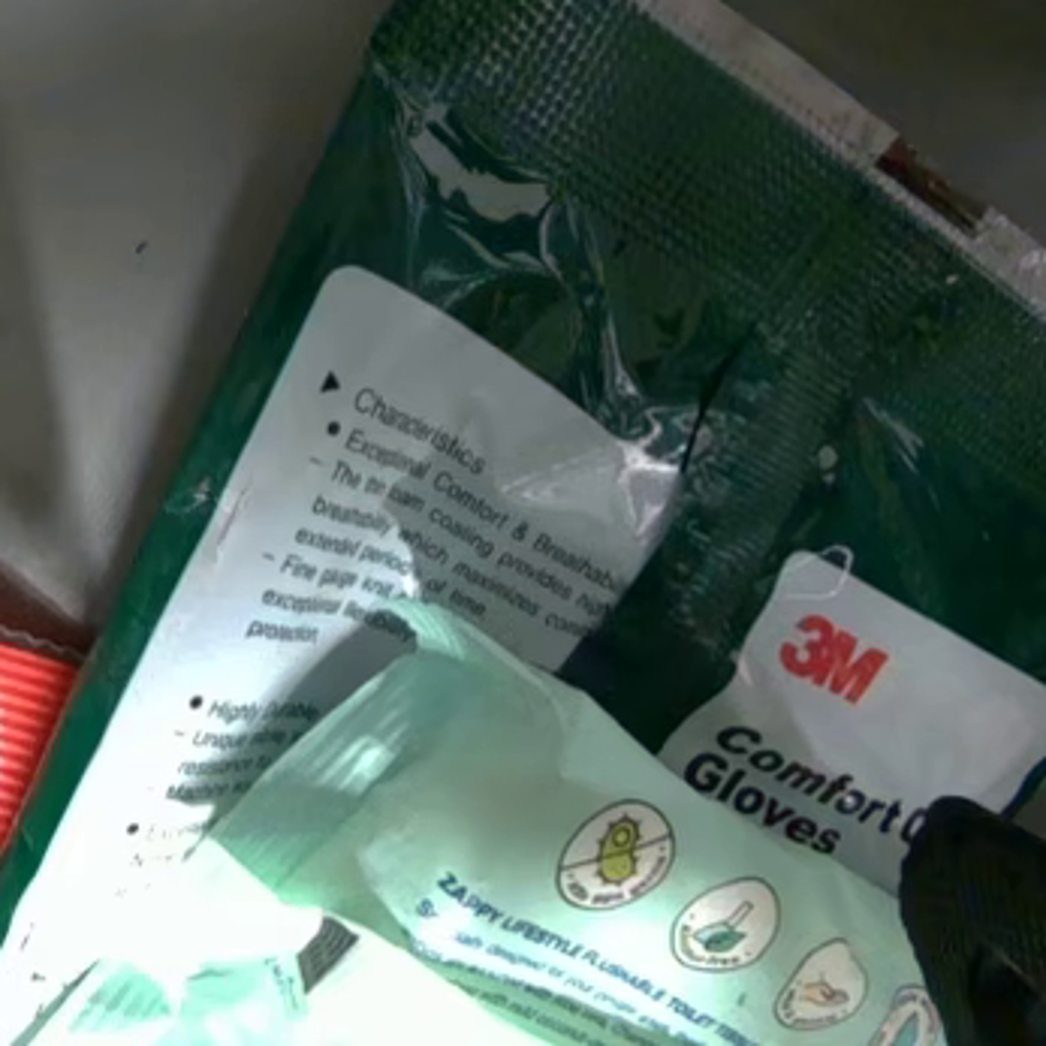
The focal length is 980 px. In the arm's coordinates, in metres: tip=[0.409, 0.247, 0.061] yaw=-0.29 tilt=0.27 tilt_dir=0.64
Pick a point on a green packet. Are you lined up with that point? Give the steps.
Green packet: pixel (471, 833)
Going straight down, the gripper lands at: (418, 851)
Error right in the image ≈ 0.005 m
Error up in the image ≈ 0.003 m
Image right, in the arm's axes = (cos(yaw), sin(yaw)) = (cos(-0.29), sin(-0.29)) = (0.958, -0.286)
Image up, in the arm's axes = (-sin(yaw), cos(yaw)) = (0.286, 0.958)
Move = error right × image right + error up × image up = 0.005 × (0.958, -0.286) + 0.003 × (0.286, 0.958) = (0.006, 0.001) m
New position = tip + move = (0.409, 0.247) + (0.006, 0.001) = (0.415, 0.248) m
Distance to move = √(0.006² + 0.001²) = 0.006 m
Lined up (within 0.02 m)? 0.006 < 0.02, so yes
